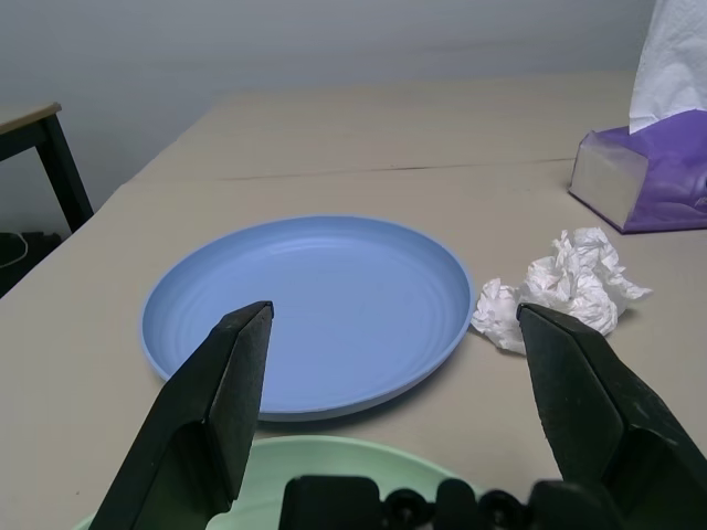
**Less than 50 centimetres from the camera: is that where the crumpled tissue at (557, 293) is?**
yes

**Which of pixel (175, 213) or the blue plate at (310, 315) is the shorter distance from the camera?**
the blue plate at (310, 315)

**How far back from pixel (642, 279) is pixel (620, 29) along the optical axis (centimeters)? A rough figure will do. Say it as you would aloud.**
ninety-six centimetres

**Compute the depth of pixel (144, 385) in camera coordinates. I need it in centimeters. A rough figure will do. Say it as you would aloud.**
twenty-three centimetres

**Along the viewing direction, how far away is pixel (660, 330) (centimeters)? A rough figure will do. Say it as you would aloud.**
twenty-five centimetres

